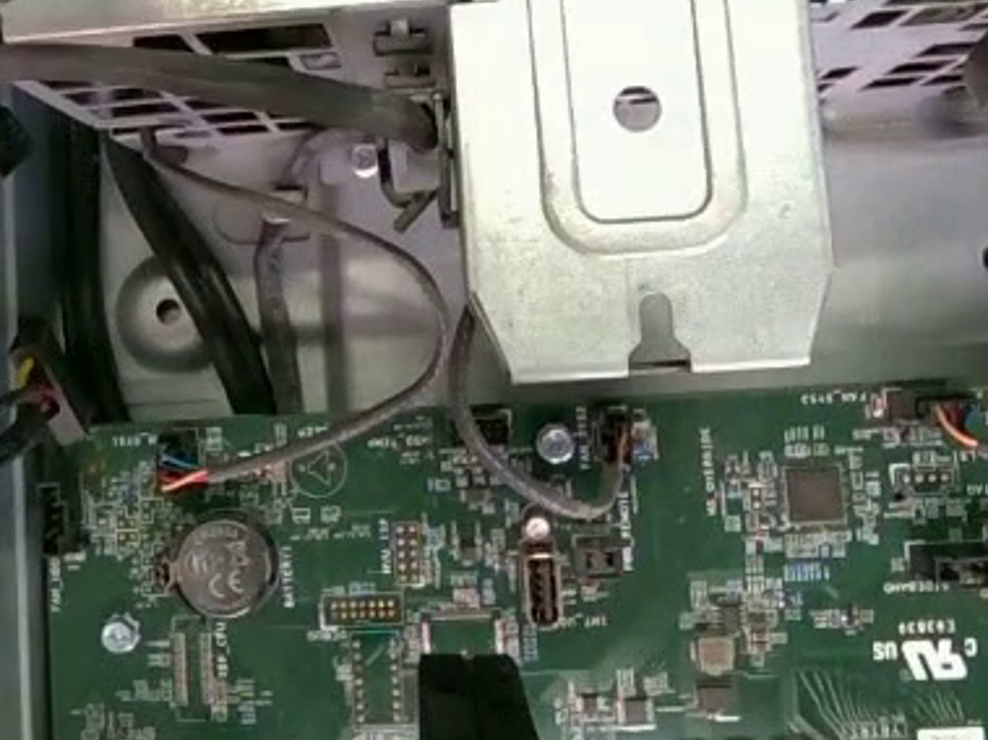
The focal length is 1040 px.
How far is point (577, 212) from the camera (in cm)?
13.7
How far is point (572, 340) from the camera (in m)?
0.136
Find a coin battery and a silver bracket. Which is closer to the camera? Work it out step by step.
Coin battery: pixel (222, 561), depth ≈ 21.2 cm
Silver bracket: pixel (634, 102), depth ≈ 13.9 cm
Compare the depths: 13.9 < 21.2
Closer: silver bracket
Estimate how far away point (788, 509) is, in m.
0.210
